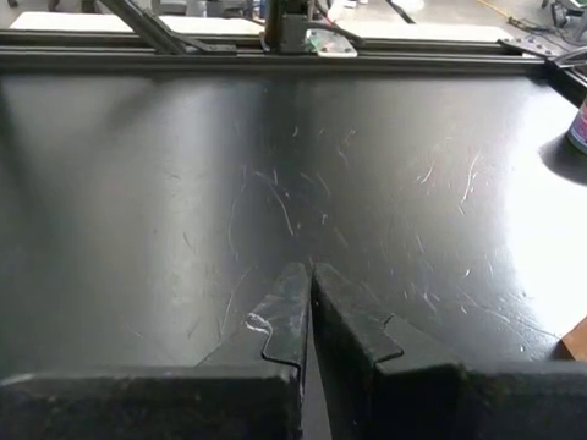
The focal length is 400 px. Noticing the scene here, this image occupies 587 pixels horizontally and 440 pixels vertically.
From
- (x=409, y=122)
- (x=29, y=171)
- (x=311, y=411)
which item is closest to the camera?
(x=311, y=411)

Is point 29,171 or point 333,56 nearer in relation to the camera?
point 29,171

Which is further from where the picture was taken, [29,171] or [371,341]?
[29,171]

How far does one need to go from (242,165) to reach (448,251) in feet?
0.592

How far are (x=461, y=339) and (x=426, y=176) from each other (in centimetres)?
16.1

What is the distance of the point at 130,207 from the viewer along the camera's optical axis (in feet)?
0.973

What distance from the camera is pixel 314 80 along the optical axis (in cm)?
47.6

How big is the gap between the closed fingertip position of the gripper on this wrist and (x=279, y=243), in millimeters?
178

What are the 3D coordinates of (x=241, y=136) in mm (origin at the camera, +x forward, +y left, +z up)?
(378, 50, 80)

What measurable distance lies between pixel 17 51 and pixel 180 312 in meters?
0.386

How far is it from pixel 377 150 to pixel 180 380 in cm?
37.0

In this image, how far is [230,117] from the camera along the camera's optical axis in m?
0.399

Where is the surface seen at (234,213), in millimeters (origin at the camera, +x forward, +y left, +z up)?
(303, 45, 5)

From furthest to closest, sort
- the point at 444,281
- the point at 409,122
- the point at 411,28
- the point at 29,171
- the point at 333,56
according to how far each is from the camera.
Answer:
the point at 411,28 > the point at 333,56 > the point at 409,122 > the point at 29,171 > the point at 444,281

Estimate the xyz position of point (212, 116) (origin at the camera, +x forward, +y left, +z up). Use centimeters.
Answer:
(39.7, 8.2, 10.5)

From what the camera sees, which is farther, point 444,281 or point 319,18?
point 319,18

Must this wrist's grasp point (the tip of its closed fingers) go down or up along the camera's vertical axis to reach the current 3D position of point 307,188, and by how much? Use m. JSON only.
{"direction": "up", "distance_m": 0.044}

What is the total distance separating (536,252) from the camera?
0.307 meters

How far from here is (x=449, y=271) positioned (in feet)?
0.933

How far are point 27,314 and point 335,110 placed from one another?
33.5 cm

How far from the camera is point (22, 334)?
0.217 m

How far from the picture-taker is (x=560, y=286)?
0.285 metres

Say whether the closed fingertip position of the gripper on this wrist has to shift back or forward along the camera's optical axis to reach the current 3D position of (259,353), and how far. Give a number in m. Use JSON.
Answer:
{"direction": "back", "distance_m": 0.049}

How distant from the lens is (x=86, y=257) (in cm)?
25.9

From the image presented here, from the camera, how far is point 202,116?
0.395m

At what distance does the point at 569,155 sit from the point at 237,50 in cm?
38.0

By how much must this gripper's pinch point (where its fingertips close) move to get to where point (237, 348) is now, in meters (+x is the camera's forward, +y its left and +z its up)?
(-0.048, 0.015, -0.003)
